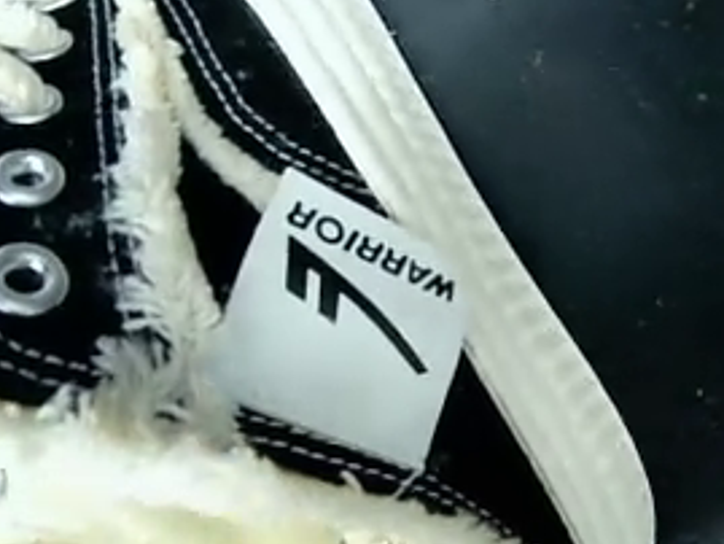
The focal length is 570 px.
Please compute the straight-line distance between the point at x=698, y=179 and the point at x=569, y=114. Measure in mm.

About 27 mm.

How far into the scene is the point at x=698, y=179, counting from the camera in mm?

About 89 mm.

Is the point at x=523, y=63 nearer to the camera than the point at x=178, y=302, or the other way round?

The point at x=178, y=302.

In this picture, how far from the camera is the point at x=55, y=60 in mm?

About 88 mm.

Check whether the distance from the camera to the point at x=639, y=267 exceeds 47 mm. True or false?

True.

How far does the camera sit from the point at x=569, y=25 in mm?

About 97 mm.

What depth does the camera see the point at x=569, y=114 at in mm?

About 102 mm.

